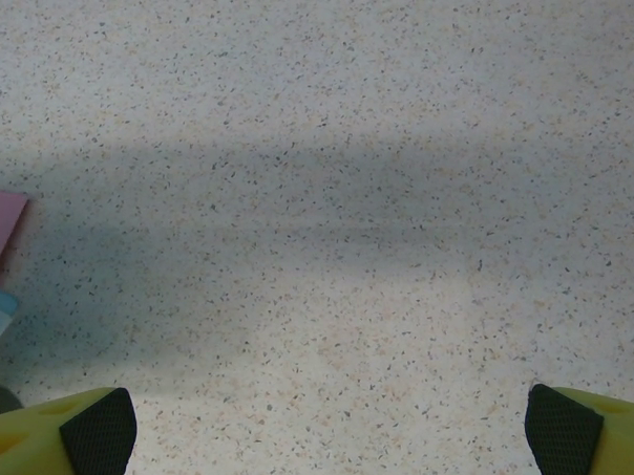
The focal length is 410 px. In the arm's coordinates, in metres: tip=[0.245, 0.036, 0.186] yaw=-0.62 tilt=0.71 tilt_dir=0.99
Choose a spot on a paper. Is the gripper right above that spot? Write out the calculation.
Paper: at (3, 225)
Going straight down, the gripper lands at: (339, 376)
Offset right in the picture ≈ -0.247 m
Offset up in the picture ≈ 0.108 m
Picture right, in the arm's axes = (cos(yaw), sin(yaw)) = (cos(-0.62), sin(-0.62)) = (0.814, -0.581)
Picture up, in the arm's axes = (-sin(yaw), cos(yaw)) = (0.581, 0.814)
Move = offset right × picture right + offset up × picture up = -0.247 × (0.814, -0.581) + 0.108 × (0.581, 0.814) = (-0.138, 0.231) m
Target = tip + move = (0.245, 0.036) + (-0.138, 0.231) = (0.107, 0.267) m
Length of the move = √((-0.138)² + 0.231²) = 0.269 m
Lined up (within 0.02 m)? 0.269 ≥ 0.02, so no
